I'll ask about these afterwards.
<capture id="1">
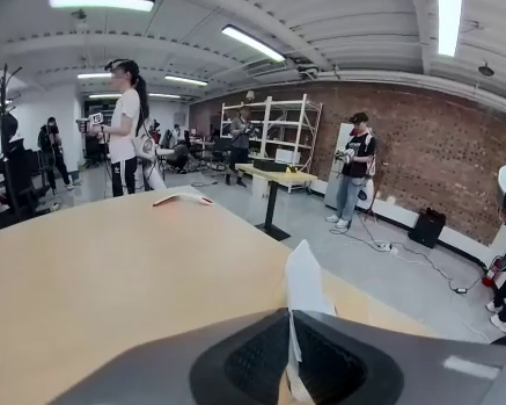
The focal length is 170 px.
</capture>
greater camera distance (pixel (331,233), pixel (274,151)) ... pixel (274,151)
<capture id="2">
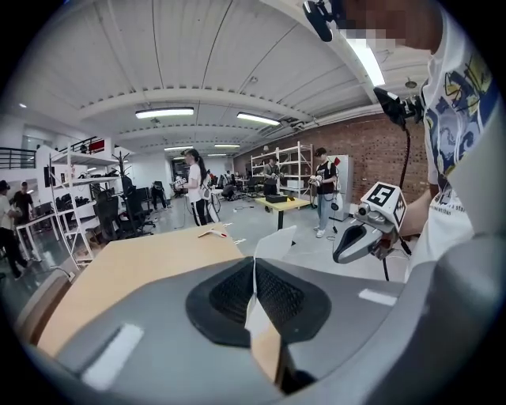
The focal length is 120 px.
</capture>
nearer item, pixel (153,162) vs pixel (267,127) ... pixel (267,127)
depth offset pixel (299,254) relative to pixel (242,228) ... -0.95 m
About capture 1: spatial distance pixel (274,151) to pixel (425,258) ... 3.83 m
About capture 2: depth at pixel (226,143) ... 5.16 m
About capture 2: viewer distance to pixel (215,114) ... 2.85 m
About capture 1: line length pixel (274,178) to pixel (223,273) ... 1.18 m
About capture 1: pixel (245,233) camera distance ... 0.47 m
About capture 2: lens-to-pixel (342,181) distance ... 2.23 m
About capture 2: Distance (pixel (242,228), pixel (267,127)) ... 3.72 m
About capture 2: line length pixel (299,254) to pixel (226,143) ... 5.28 m
